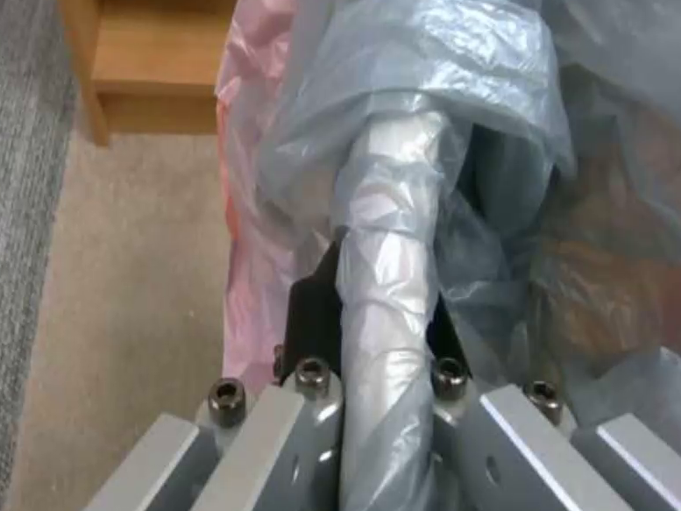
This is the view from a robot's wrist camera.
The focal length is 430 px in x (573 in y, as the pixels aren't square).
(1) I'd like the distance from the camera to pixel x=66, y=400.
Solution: Approximately 35.0 cm.
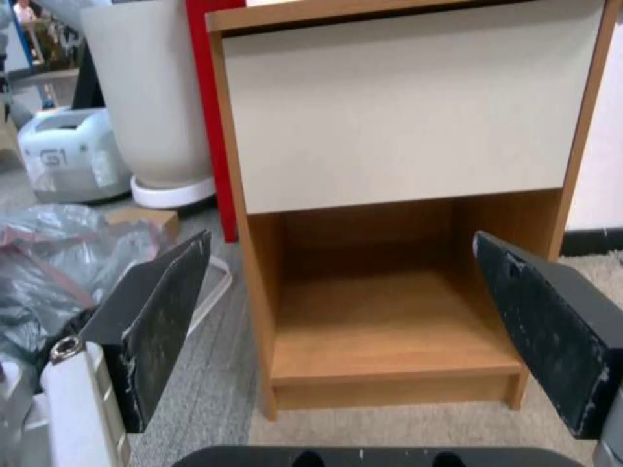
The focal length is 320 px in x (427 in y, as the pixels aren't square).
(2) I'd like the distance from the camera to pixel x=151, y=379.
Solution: Approximately 8.5 cm.
